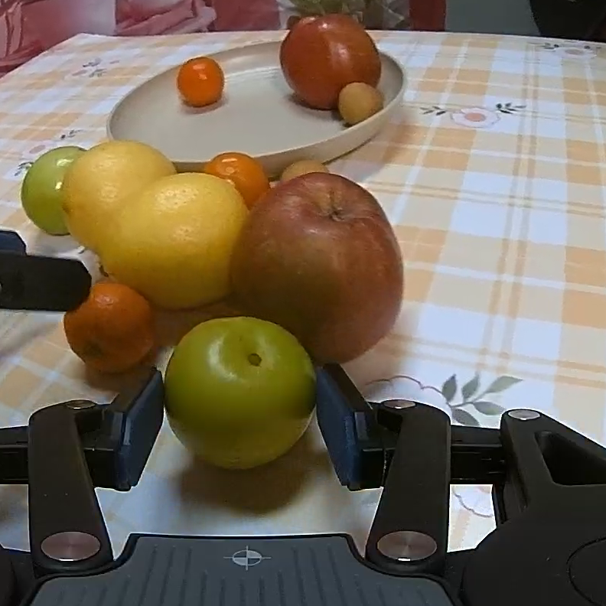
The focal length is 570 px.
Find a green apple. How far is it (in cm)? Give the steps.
Location: (43, 181)
Opposite edges: (40, 228), (57, 148)
Span in pixels = √((57 - 40)² + (228 - 148)²) = 82 px
Actual span ≈ 4.5 cm
Depth = focal length · actual span / span in pixels = 570 · 4.5 / 82 = 31.3 cm
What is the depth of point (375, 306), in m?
0.177
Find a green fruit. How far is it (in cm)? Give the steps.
Location: (238, 378)
Opposite edges: (240, 317), (240, 468)
Span in pixels = 468 - 317 = 151 px
Actual span ≈ 3.8 cm
Depth = focal length · actual span / span in pixels = 570 · 3.8 / 151 = 14.3 cm
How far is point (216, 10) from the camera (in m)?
0.856
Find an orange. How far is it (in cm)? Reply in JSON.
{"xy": [111, 330], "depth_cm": 20.9}
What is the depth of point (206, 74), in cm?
39.7
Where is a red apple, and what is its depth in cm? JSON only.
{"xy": [314, 257], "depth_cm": 17.5}
